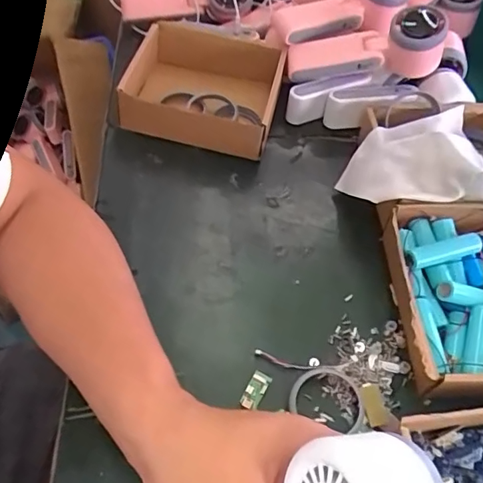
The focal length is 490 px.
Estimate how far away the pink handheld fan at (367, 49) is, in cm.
53.9
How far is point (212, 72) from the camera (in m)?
0.519
